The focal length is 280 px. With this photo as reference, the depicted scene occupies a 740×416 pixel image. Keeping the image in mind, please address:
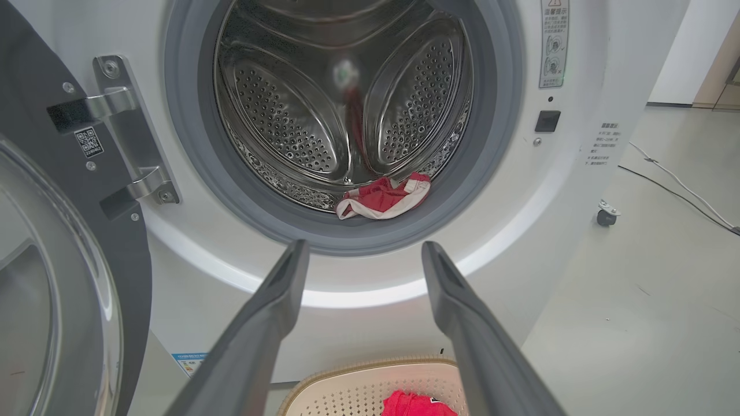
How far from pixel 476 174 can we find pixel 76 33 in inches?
15.69

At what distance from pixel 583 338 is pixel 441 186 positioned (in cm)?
54.7

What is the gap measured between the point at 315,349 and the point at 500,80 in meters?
0.424

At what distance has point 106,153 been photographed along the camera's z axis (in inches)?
8.68

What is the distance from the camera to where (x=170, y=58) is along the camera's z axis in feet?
0.761

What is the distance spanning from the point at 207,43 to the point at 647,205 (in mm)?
1468

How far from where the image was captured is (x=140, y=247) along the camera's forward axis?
25.5 cm

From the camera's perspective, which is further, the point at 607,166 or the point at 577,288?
the point at 577,288

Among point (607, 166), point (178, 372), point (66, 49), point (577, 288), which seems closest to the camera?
point (66, 49)

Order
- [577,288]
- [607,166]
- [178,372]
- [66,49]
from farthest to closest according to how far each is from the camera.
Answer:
[577,288], [178,372], [607,166], [66,49]

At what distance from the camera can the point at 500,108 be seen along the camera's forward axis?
0.289 m

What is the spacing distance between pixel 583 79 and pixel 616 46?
0.036 meters

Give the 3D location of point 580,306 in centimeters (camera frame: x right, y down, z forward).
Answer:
(51.1, 20.3, 67.7)

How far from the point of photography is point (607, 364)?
0.558m

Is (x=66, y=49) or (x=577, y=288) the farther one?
(x=577, y=288)

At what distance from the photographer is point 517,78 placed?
10.86 inches

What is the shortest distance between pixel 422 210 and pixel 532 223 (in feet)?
0.439

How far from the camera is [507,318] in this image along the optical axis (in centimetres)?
44.6

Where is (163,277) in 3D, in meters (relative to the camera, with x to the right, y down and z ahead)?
(-0.257, 0.068, 0.345)

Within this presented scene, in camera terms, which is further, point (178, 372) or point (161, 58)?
point (178, 372)

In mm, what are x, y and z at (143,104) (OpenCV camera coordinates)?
(-207, -108, 249)

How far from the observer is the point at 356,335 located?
42.3 centimetres

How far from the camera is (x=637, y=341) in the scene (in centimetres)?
59.9
